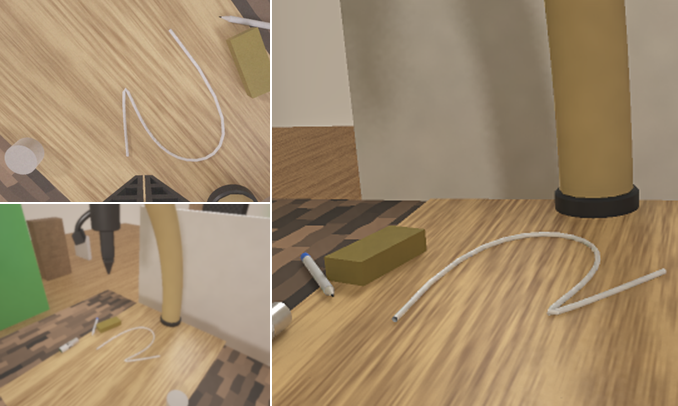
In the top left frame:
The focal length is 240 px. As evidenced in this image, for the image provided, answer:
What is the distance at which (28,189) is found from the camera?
45.7 cm

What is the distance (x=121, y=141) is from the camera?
420 millimetres

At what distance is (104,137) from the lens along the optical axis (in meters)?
0.420

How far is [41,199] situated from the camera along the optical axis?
0.463m

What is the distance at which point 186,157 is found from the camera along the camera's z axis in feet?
1.388

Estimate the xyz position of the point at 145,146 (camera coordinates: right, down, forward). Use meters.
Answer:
(0.018, 0.079, 0.421)

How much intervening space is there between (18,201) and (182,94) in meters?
0.371

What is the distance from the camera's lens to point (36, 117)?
1.363 feet

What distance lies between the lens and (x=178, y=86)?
38.9cm

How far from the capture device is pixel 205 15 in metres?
0.358

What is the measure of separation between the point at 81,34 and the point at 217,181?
0.345m

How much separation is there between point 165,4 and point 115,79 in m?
0.136

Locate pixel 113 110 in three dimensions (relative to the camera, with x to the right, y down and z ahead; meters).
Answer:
(-0.036, 0.017, 0.406)

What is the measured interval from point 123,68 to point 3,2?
0.206m

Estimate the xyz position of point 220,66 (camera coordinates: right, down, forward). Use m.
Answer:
(0.134, -0.054, 0.377)

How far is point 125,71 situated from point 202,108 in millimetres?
140

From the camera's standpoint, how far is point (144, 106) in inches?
15.79

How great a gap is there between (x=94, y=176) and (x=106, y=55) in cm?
22.2
